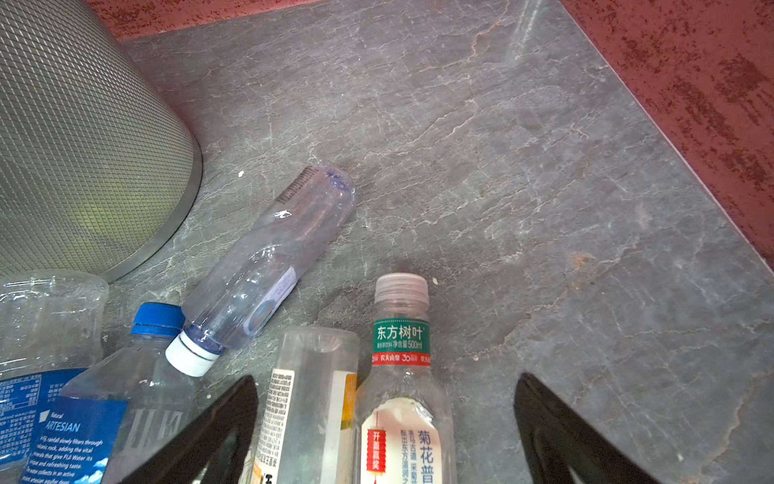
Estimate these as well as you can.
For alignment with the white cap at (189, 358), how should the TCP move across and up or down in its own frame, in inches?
left: 5.4 in, down: 3.0 in
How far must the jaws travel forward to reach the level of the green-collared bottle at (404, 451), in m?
0.019 m
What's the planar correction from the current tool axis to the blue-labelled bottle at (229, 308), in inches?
left: 4.2 in, down: 1.7 in
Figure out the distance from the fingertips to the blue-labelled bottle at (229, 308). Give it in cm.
14.7 cm
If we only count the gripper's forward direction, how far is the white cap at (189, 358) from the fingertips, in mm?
78 mm
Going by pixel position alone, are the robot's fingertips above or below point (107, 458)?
above
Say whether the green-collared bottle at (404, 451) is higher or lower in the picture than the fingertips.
lower
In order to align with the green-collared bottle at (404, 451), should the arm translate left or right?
right
